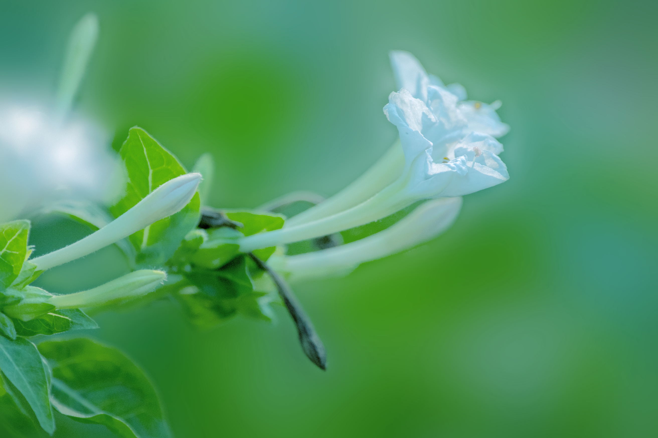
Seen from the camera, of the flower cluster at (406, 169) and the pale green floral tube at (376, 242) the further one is the pale green floral tube.
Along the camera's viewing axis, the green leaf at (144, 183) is 13.0 centimetres out.
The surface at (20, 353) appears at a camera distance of 12.0 centimetres.
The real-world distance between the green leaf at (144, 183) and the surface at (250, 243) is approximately 2.0 centimetres.
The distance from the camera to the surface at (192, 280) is 13.9 centimetres.
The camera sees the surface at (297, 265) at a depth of 15.7 centimetres.
